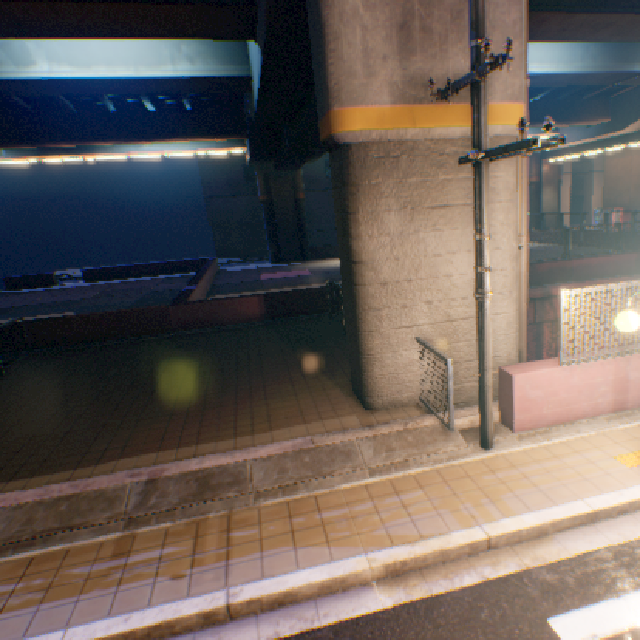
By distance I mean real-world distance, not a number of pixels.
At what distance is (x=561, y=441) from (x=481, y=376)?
5.62 feet

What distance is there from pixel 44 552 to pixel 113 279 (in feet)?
111

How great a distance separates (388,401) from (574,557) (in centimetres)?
417

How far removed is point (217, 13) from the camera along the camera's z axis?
11295 mm

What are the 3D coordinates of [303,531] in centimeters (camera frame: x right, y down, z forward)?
(-17, 254, 584)

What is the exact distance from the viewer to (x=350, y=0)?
7.36 metres

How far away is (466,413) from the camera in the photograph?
7.91 metres

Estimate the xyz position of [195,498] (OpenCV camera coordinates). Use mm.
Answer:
(-1625, 2419, 6779)

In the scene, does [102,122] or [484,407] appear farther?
[102,122]

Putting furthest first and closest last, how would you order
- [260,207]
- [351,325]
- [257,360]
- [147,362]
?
[260,207]
[147,362]
[257,360]
[351,325]

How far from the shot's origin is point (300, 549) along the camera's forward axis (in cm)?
551

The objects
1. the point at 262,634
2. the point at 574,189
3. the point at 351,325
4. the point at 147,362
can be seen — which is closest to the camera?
the point at 262,634

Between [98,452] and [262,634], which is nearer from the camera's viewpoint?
[262,634]

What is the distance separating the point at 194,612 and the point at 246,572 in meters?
0.64

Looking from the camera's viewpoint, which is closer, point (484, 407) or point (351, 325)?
point (484, 407)

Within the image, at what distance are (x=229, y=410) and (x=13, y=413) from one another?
4.72 meters

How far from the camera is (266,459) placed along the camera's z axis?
24.1 ft

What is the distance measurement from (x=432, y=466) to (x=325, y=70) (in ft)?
19.9

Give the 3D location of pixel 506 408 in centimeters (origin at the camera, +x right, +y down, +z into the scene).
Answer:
(302, 144, 756)

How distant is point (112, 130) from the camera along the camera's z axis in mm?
26377

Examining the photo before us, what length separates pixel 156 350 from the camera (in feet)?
49.6

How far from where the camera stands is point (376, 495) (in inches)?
250

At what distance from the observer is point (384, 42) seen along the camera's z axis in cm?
750
